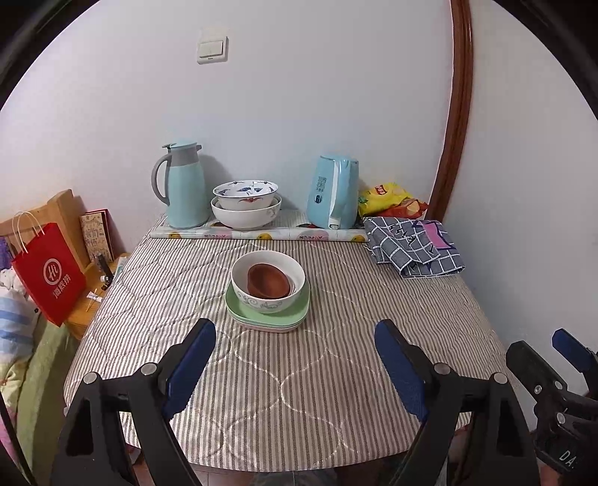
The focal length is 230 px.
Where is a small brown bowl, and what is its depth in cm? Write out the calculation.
Position in the image: (268, 280)
Opposite edges: (247, 281), (289, 282)
Apparent size = sqrt((289 - 247)^2 + (282 - 281)^2) = 42 px
Physical size: about 7.2 cm
Depth = focal length * physical size / apparent size = 230 * 7.2 / 42 = 39.4 cm
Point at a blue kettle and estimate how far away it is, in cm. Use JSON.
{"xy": [333, 191], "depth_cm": 56.4}
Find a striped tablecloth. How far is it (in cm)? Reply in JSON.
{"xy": [299, 393], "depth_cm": 29.1}
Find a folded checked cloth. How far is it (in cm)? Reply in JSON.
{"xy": [413, 247], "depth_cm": 54.9}
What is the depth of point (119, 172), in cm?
59.0
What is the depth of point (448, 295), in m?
0.465
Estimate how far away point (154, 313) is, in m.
0.374
